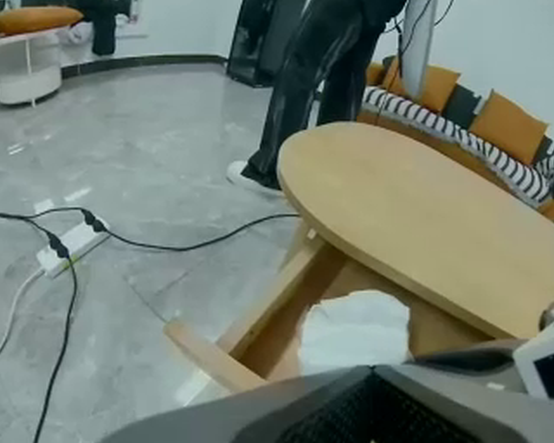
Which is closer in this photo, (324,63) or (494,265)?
(494,265)

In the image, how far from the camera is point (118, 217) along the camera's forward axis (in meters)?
0.831

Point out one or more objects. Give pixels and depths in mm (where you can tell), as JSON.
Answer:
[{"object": "sofa", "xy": [496, 132], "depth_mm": 1299}, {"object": "drawer", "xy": [220, 353]}]

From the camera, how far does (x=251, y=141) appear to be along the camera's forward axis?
4.528 feet

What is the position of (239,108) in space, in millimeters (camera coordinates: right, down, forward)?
(-274, -756, 1762)

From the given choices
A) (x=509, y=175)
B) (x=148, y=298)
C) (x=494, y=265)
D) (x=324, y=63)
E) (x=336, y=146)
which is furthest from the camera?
(x=509, y=175)

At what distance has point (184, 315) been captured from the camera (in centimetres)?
61.5

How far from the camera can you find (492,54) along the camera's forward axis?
126.4 centimetres

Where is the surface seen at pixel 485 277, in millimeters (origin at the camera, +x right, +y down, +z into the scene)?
(224, 63, 222)

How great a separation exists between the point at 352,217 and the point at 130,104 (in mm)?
1744

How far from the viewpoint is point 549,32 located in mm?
923

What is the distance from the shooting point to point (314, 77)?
0.778 m

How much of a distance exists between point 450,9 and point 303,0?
1240mm

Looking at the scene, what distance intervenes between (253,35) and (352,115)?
169.1 cm

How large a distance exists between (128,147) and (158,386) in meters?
1.013

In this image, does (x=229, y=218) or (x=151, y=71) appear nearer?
(x=229, y=218)

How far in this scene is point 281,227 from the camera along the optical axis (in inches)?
35.18

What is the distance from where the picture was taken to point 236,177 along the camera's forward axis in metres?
1.039
